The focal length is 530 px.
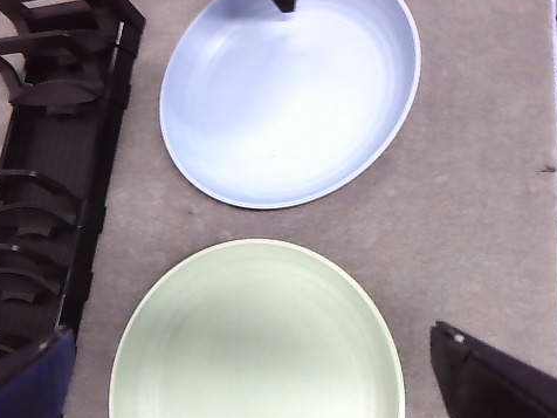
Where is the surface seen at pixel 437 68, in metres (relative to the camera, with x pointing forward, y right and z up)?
(0.383, 0.110, 0.097)

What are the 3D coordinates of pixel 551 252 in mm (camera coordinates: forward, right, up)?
(325, 162, -26)

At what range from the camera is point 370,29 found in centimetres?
40.3

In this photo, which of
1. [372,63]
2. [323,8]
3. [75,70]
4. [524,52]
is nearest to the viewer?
[524,52]

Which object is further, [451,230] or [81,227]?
[81,227]

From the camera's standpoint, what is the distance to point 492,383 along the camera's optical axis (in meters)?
0.088

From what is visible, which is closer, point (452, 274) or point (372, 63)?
point (452, 274)

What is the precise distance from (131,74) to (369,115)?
223 mm

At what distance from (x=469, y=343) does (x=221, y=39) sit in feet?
1.306

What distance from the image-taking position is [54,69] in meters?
0.477

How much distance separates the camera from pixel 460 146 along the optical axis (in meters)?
0.361

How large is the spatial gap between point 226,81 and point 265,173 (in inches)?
3.62

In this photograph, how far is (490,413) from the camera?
0.087 metres

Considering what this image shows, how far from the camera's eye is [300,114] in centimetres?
40.7

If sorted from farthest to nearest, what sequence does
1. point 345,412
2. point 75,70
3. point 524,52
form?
1. point 75,70
2. point 524,52
3. point 345,412

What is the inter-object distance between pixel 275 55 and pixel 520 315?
0.259 m

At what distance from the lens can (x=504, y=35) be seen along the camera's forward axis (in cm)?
37.3

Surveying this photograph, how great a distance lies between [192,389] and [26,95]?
303 mm

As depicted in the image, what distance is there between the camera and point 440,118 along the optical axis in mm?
371

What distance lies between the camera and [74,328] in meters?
0.413

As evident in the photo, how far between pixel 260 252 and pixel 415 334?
114 mm

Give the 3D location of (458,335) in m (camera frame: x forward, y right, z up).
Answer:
(0.102, 0.034, -0.024)

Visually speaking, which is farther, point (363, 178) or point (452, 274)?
point (363, 178)
